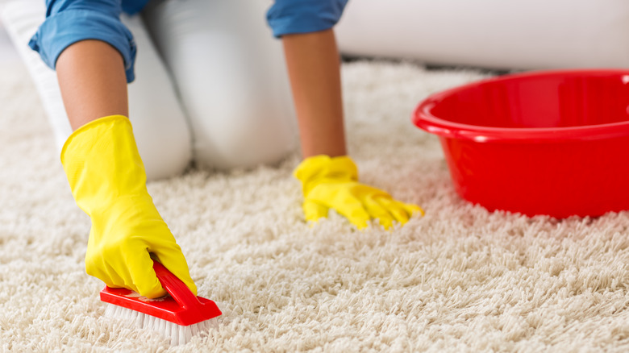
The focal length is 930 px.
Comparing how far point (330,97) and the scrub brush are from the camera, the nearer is the scrub brush.
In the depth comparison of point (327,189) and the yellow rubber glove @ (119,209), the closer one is the yellow rubber glove @ (119,209).
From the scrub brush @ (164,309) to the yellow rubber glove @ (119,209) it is 132 millimeters.
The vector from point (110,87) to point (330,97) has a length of 445 millimeters.
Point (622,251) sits 1196 millimeters from the camera.
